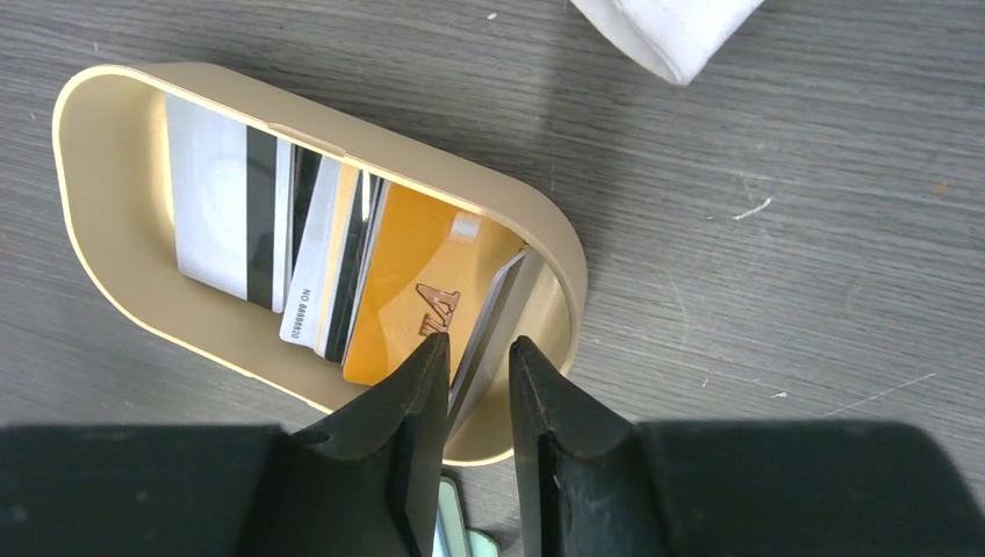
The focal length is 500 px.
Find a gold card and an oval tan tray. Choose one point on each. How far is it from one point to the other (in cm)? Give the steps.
Gold card: pixel (443, 250), depth ≈ 16.5 cm
Oval tan tray: pixel (107, 127), depth ≈ 17.8 cm
Offset in the image plane ≈ 13.0 cm
Depth offset = 17.8 - 16.5 = 1.3 cm
Straight-line distance = √(offset in the image plane² + depth offset²) = √(13.0² + 1.3²) = 13.1 cm
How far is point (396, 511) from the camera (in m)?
0.064
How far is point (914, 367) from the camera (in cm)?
16.5
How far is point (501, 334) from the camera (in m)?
0.183
